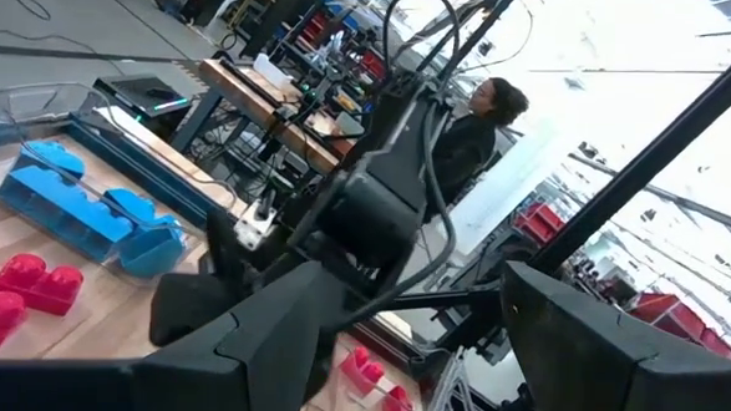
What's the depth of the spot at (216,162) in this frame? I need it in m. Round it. 2.3 m
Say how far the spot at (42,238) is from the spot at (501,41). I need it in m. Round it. 4.9 m
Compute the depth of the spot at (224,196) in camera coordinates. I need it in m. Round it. 0.8 m
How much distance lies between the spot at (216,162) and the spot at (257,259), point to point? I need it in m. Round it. 1.8 m
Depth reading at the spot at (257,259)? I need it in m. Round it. 0.7 m
